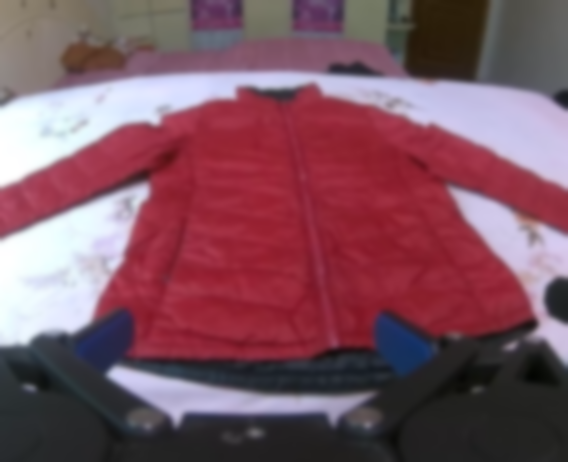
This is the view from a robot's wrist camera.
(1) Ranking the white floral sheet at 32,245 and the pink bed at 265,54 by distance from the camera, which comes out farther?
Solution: the pink bed
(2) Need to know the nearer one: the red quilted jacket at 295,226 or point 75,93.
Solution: the red quilted jacket at 295,226
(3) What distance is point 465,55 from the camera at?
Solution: 296 cm
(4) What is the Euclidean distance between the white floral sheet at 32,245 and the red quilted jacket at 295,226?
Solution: 34 cm
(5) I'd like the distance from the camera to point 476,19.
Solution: 272 cm
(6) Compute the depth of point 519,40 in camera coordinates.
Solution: 243 cm
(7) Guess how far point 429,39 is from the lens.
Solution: 285 cm
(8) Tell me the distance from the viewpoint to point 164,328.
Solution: 32 cm
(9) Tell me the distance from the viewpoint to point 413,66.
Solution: 303 cm
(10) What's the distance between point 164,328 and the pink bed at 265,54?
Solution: 179 cm
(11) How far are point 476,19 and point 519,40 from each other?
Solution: 50 cm
